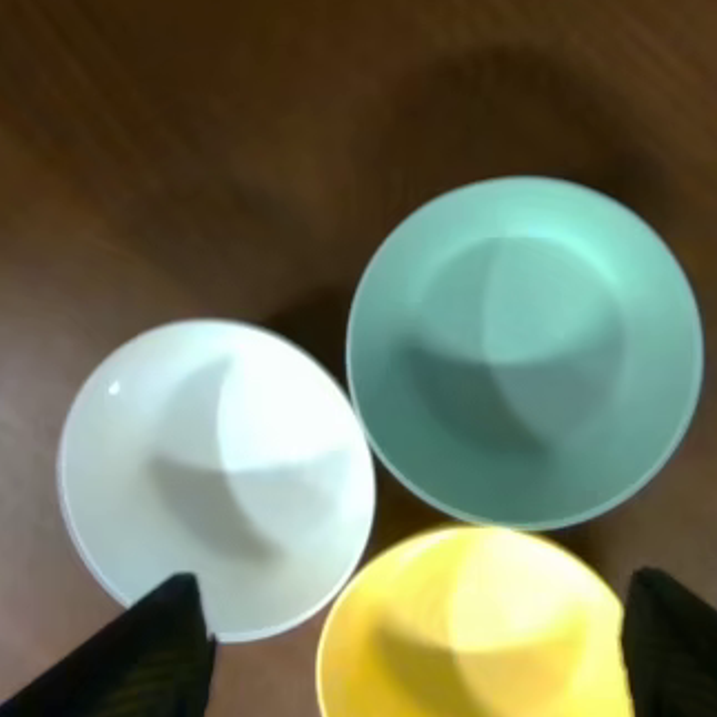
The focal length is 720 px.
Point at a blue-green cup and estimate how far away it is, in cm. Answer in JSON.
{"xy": [527, 331], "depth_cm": 29.1}
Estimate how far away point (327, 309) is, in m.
0.300
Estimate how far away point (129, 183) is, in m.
0.305
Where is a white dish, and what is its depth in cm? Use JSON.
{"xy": [216, 487], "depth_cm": 31.1}
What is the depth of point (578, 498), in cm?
26.0
